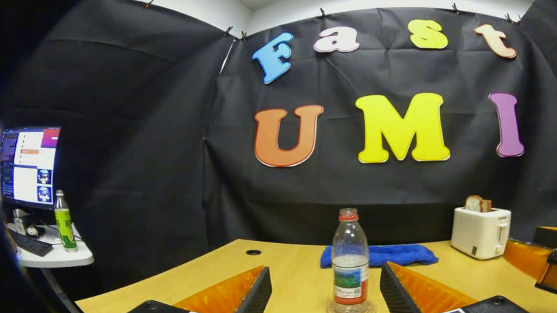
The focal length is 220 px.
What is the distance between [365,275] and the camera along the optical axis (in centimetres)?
27.7

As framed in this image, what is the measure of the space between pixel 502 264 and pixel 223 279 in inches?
29.41

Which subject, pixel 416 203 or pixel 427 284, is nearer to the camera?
pixel 427 284

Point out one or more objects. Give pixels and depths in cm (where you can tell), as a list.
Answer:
- blue cloth (381, 254): 50.6 cm
- white toaster (481, 233): 35.0 cm
- water bottle (349, 263)

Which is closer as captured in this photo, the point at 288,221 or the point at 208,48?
the point at 288,221

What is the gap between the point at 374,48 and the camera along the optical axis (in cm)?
81.5

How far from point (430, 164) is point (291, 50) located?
921mm

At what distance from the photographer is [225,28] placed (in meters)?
1.23

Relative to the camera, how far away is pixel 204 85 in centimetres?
108.0

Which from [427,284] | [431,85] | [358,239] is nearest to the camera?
[427,284]

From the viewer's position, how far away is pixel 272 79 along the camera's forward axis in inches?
40.32

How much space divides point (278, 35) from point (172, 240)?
4.311 ft

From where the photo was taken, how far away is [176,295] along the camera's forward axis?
1.135 ft

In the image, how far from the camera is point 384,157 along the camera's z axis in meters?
0.70

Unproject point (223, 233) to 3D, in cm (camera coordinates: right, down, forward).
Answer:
(-27.7, 40.0, 94.6)

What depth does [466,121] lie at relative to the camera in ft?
1.92

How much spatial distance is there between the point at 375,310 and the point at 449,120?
765mm

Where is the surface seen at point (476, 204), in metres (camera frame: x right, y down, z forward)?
(0.585, 0.148, 0.433)
